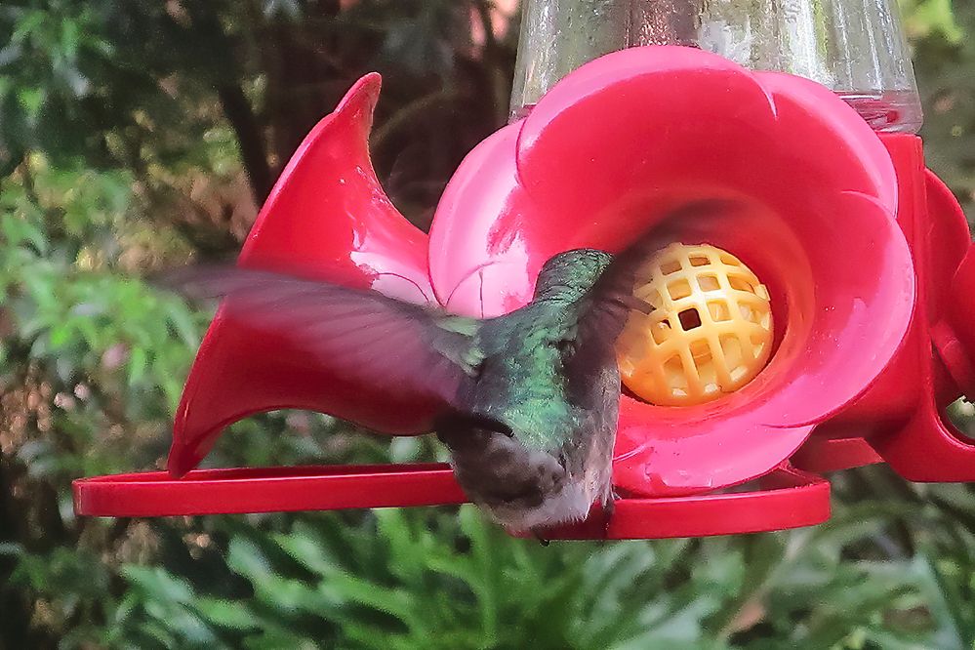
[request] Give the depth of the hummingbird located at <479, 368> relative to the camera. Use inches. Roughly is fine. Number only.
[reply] 9
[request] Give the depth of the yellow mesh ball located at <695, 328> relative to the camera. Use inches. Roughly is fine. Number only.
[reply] 9
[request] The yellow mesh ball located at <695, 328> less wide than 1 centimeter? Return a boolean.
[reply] false
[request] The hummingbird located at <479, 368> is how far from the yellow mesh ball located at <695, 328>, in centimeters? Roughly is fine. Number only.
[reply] 3
